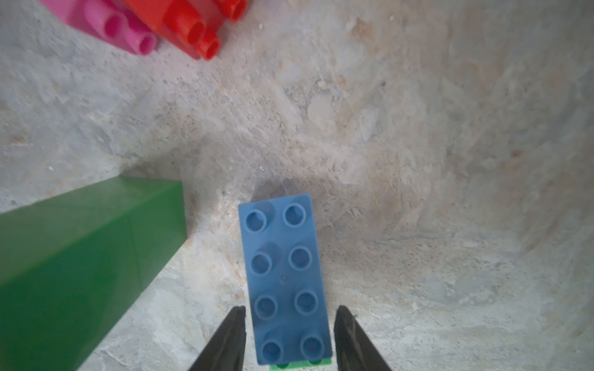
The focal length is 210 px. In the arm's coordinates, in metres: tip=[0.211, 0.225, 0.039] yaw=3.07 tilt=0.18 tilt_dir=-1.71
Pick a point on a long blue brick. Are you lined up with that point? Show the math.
Long blue brick: pixel (284, 276)
Spot straight below the gripper: (290, 314)
Offset right in the picture ≈ -0.003 m
Offset up in the picture ≈ 0.022 m
Picture right, in the arm's axes = (cos(yaw), sin(yaw)) = (cos(3.07), sin(3.07)) = (-0.997, 0.072)
Picture up, in the arm's axes = (-sin(yaw), cos(yaw)) = (-0.072, -0.997)
Move = offset right * picture right + offset up * picture up = -0.003 * (-0.997, 0.072) + 0.022 * (-0.072, -0.997) = (0.001, -0.022) m
New position = tip + move = (0.211, 0.225) + (0.001, -0.022) = (0.212, 0.203) m
Length of the move = sqrt(0.001^2 + (-0.022)^2) = 0.022 m
Lined up (within 0.02 m)? 0.022 >= 0.02, so no
